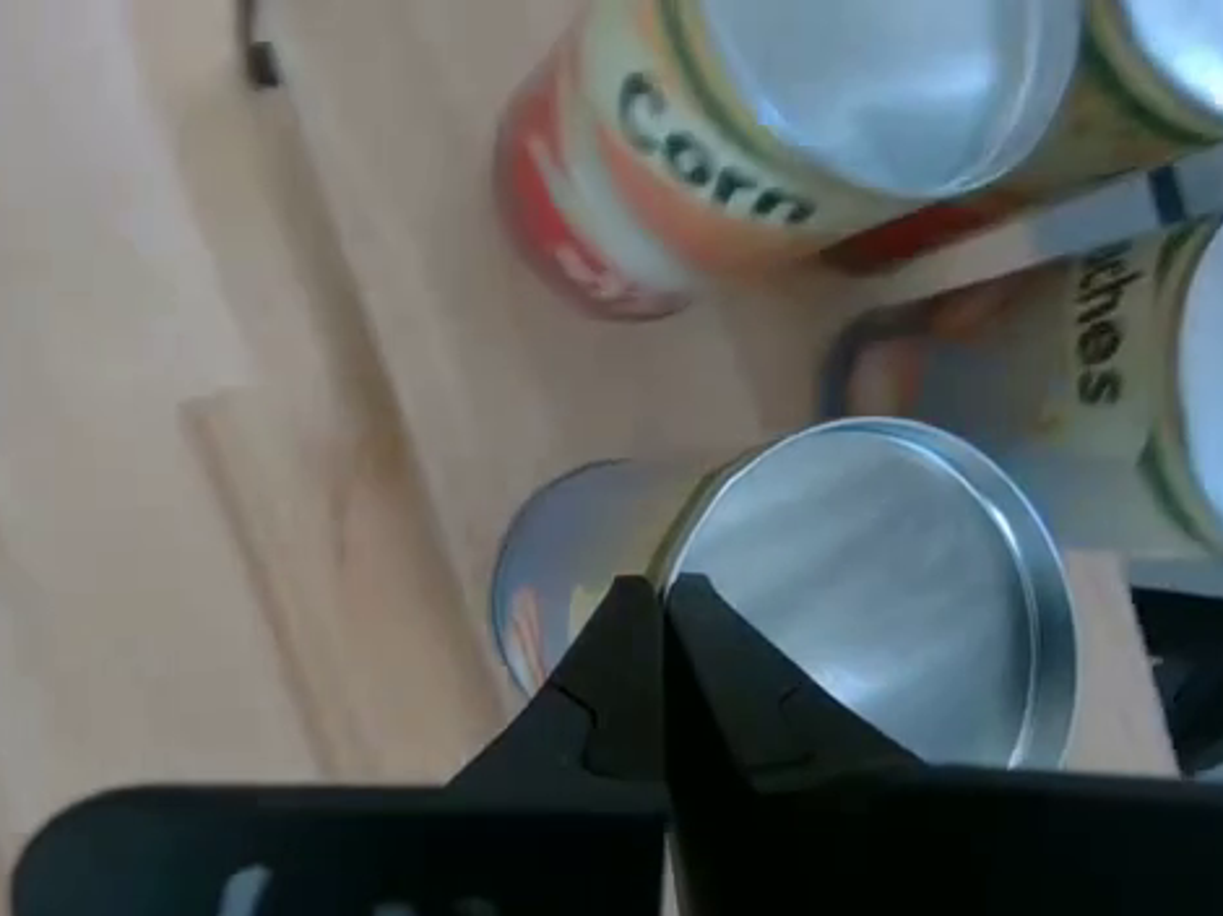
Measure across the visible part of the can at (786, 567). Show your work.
Real size ≈ 10.6 cm
Endpoints: (517, 521), (1070, 617)
Size in pixels = √((1070 - 517)² + (617 - 521)²) = 561 px
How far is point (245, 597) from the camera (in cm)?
21.3
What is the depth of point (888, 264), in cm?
21.8
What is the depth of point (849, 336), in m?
0.219
